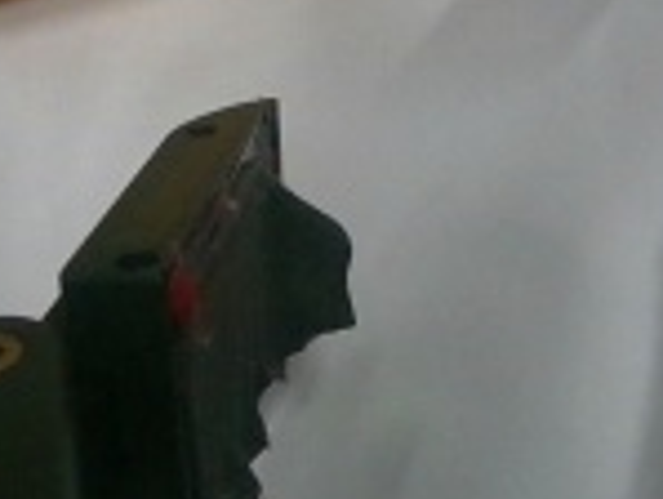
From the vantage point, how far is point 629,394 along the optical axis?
112 mm

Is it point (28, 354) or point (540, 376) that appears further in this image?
point (540, 376)

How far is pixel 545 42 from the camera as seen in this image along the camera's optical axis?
5.38 inches

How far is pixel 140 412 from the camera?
0.232ft

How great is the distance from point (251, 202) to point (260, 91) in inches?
2.31

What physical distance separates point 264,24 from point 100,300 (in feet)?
0.280

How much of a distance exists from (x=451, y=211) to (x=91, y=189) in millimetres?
49

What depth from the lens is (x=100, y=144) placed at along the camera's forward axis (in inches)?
5.46

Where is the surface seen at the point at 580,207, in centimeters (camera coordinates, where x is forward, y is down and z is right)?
(12.4, -0.6, 3.3)

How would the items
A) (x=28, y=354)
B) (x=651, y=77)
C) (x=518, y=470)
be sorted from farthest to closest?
(x=651, y=77) → (x=518, y=470) → (x=28, y=354)

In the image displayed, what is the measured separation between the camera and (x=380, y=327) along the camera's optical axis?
12.0 centimetres

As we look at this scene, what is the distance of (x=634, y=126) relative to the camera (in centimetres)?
12.8

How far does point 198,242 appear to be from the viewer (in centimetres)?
7.3

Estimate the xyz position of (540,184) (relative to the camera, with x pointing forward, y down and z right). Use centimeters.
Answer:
(12.6, -0.9, 2.8)

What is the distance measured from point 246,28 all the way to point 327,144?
2.5 centimetres

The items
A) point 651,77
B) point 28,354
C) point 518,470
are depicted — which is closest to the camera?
point 28,354

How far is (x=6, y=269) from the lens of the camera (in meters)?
0.131

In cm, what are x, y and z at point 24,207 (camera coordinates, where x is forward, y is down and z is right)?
(13.5, -0.6, -4.1)

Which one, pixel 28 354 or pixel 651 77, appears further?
pixel 651 77

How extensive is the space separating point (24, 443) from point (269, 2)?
0.101 meters

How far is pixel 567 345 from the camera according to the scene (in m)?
0.116

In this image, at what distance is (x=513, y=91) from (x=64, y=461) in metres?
0.092
